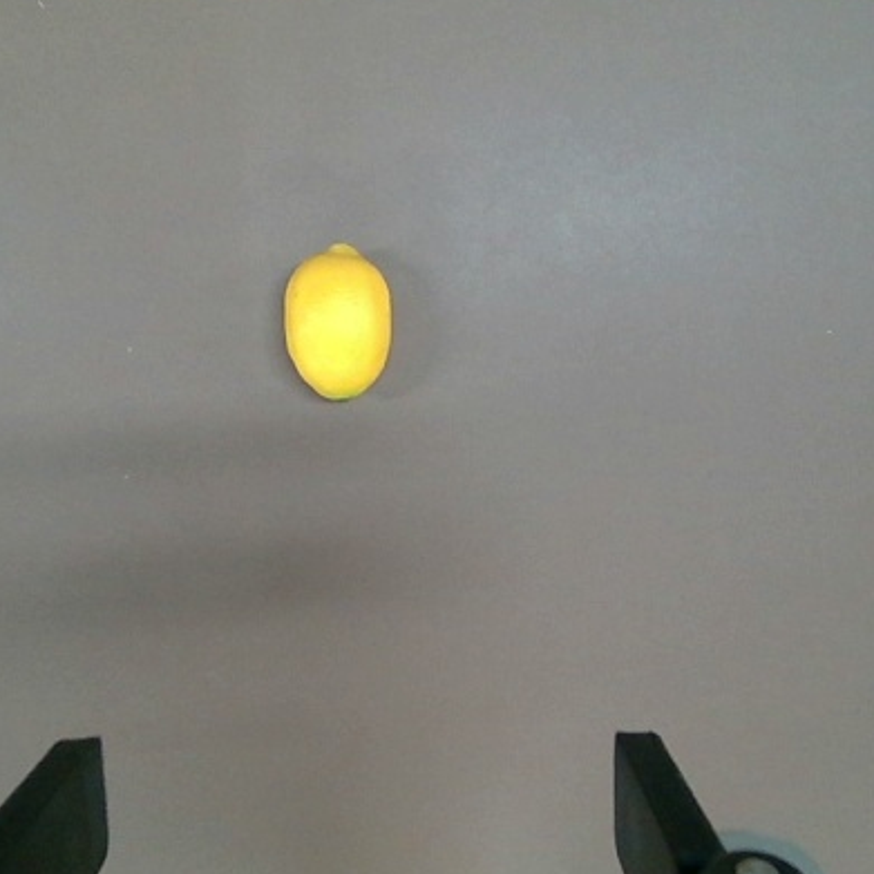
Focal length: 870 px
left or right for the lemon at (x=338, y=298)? Left!
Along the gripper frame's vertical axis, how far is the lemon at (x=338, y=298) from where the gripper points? Shift 0.098 meters up.
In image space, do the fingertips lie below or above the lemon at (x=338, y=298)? In the 2D image, the fingertips are below the lemon at (x=338, y=298).
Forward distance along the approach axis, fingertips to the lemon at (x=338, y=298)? That'd be 0.337 meters.
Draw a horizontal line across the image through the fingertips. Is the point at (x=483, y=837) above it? No.
